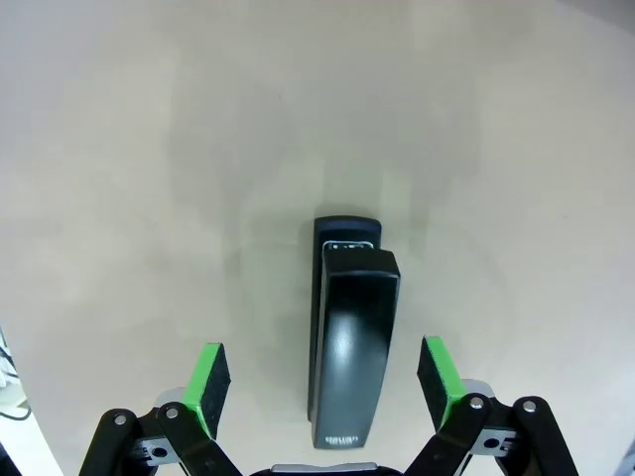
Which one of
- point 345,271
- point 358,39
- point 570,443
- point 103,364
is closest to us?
point 345,271

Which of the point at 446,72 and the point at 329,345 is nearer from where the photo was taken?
the point at 329,345

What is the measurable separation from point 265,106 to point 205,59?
0.128 ft

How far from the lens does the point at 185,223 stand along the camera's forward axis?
6.77 inches

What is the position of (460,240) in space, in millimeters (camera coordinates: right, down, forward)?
(76, -3, 181)

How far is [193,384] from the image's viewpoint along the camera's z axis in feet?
0.389

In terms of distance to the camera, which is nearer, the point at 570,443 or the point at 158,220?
the point at 158,220

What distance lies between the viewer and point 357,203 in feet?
0.571

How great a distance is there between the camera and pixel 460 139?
0.553 feet

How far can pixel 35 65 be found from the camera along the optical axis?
14.4 centimetres

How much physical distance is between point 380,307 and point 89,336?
0.172m

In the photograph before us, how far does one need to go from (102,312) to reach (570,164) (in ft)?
0.944

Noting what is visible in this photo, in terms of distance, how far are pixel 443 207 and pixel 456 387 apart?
0.096 m

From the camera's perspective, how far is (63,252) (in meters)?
0.171

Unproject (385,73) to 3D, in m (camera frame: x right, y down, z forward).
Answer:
(0.033, -0.084, 0.160)

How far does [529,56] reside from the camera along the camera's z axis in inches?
6.23

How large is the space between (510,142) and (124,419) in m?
0.214

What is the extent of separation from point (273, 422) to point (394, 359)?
0.084m

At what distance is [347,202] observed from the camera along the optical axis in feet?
0.570

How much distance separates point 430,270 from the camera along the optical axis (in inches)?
7.23

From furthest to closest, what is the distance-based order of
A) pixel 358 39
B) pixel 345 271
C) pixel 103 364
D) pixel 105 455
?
pixel 103 364, pixel 358 39, pixel 345 271, pixel 105 455

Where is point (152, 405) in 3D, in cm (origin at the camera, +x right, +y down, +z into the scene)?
(-10.4, 10.1, 19.6)

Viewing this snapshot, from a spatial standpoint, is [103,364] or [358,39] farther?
[103,364]
